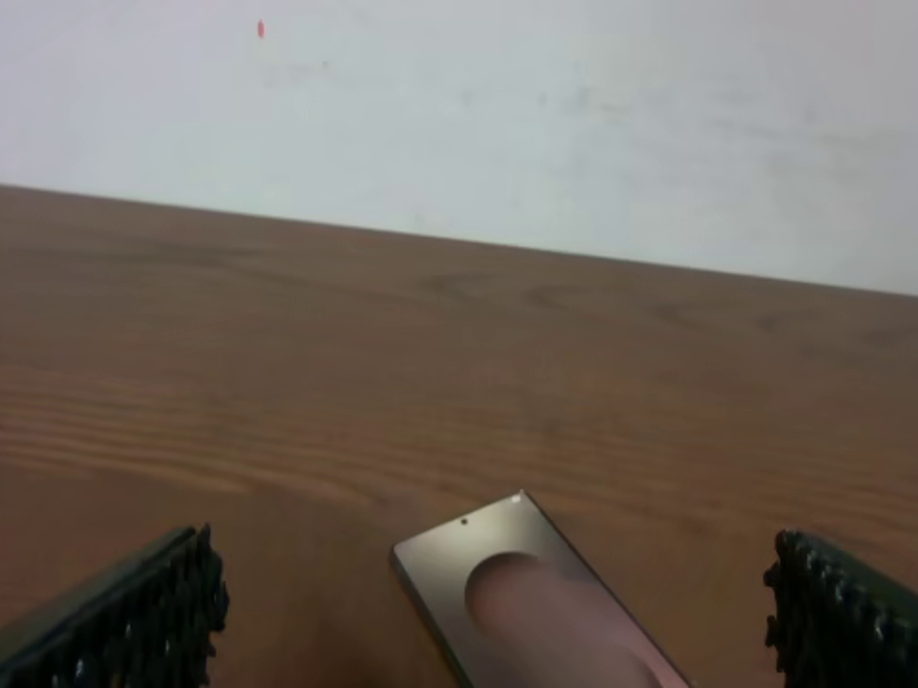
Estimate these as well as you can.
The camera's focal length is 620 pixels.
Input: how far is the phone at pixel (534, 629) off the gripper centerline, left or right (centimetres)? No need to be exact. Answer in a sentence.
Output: The horizontal offset in the image from the tool tip to the phone at pixel (534, 629) is 1 cm right.
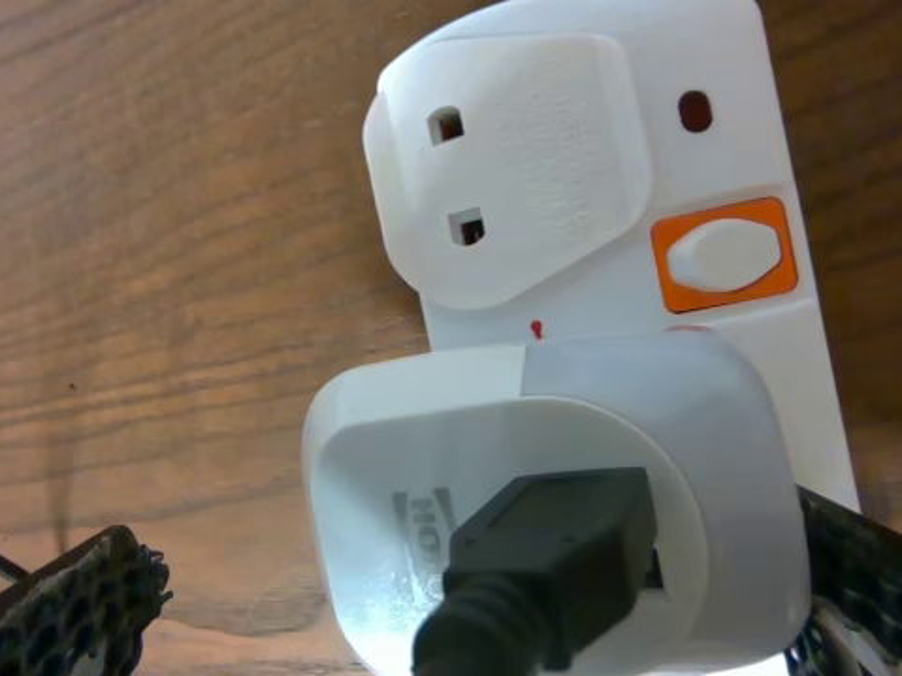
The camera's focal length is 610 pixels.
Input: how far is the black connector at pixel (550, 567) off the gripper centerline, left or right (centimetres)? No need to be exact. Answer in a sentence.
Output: The horizontal offset in the image from the tool tip to the black connector at pixel (550, 567) is 1 cm right.
